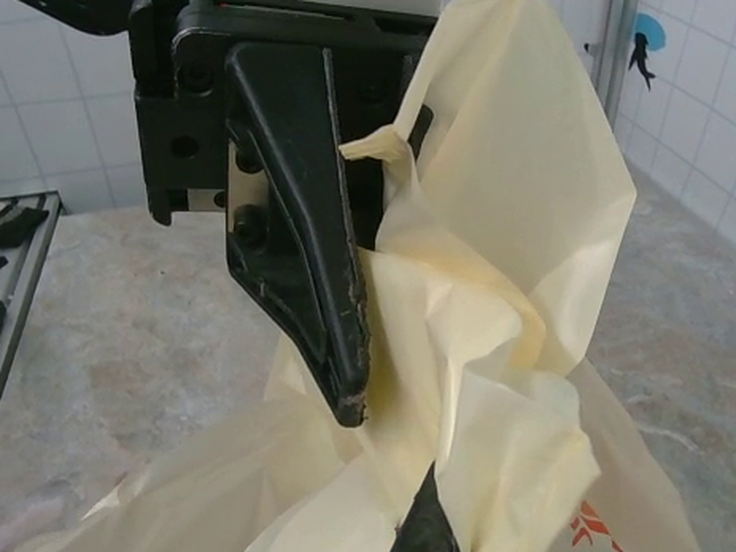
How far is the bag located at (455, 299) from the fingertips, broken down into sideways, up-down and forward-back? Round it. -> To touch the bag located at (455, 299), the robot must shift its gripper 0cm left, 2cm up and 3cm forward.
